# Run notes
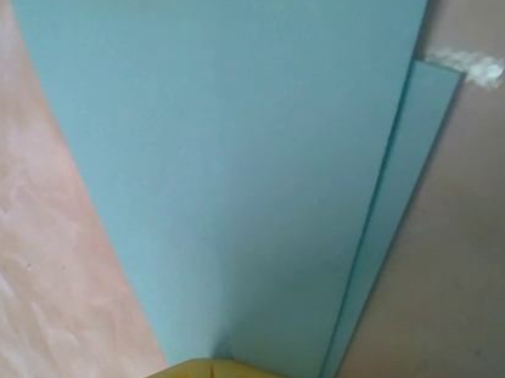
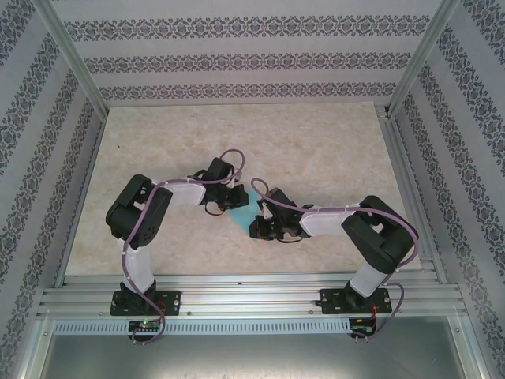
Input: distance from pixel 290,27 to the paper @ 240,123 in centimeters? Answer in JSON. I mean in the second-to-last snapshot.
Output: {"result_cm": 1.7}
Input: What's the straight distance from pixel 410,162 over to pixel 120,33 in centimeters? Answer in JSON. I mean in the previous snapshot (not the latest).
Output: {"result_cm": 5.8}
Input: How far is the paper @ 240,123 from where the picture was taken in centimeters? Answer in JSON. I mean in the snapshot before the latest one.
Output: {"result_cm": 7.9}
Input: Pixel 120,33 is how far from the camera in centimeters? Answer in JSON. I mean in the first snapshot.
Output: {"result_cm": 9.0}
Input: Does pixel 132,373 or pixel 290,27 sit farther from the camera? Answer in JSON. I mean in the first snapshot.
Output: {"result": "pixel 132,373"}
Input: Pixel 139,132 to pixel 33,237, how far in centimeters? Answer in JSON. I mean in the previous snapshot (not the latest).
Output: {"result_cm": 5.0}
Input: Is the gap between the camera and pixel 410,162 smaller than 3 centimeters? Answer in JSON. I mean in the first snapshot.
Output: {"result": false}
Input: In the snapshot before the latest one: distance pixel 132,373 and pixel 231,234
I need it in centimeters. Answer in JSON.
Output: {"result_cm": 4.7}
